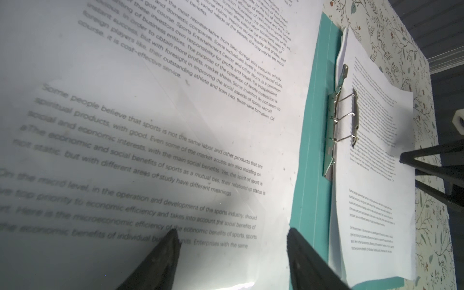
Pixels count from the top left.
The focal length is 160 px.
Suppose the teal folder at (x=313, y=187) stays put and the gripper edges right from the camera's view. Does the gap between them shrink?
yes
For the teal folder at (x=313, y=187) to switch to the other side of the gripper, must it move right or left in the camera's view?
left
